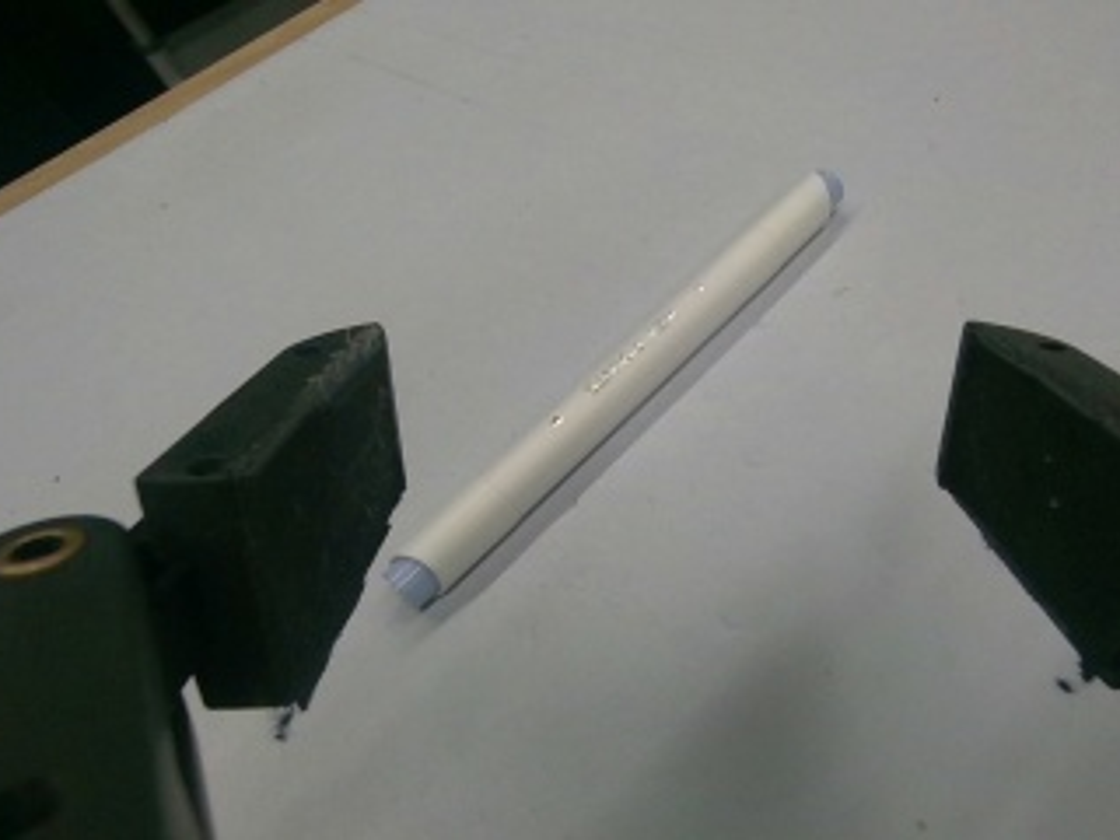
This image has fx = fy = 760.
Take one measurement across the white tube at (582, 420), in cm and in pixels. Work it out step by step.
Actual span ≈ 14.6 cm
Opposite edges: (400, 593), (837, 179)
Span in the image = sqrt((837 - 400)^2 + (593 - 179)^2) = 602 px
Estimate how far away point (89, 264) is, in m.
0.290
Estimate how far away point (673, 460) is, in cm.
16.8
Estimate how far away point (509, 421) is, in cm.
18.7
